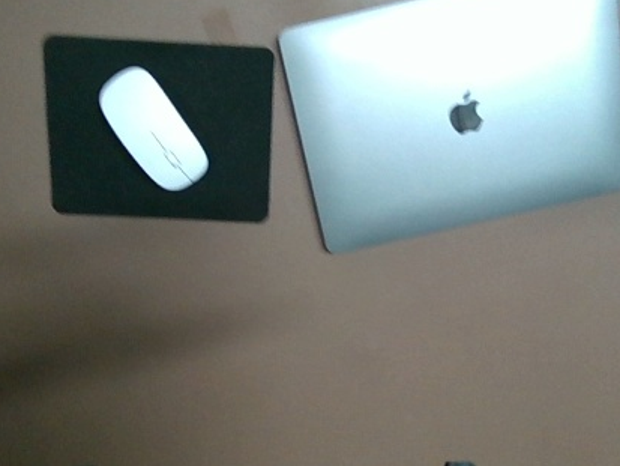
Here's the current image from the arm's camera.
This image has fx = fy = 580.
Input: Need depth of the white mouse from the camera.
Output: Its depth is about 51.2 cm.
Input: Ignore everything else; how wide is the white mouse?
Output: Close to 5.6 cm.
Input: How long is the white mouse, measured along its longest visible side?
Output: It comes to about 11.5 cm.
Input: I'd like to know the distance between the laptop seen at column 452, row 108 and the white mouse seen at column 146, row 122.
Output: Estimated: 27.6 cm.
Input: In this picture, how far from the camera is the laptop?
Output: I'd say 53.3 cm.
